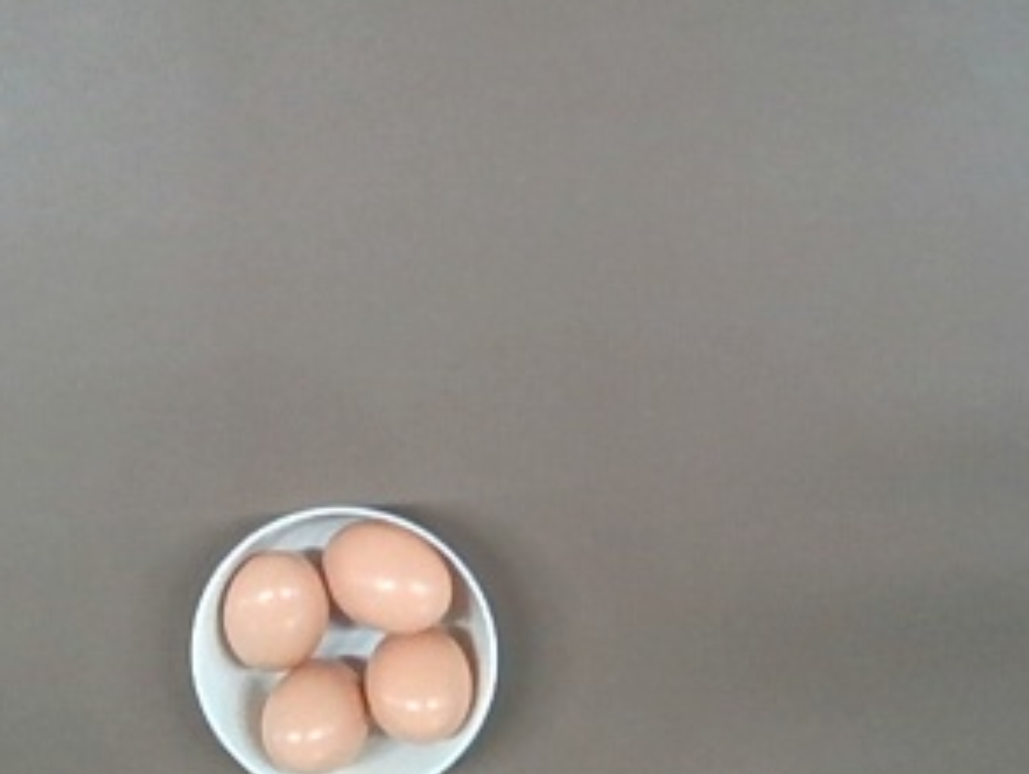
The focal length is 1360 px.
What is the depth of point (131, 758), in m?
0.578
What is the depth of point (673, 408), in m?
0.556
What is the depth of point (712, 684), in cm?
56.7
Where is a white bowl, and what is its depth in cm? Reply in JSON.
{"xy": [390, 772], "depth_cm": 53.2}
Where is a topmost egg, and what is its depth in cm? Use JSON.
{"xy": [390, 583], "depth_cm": 52.1}
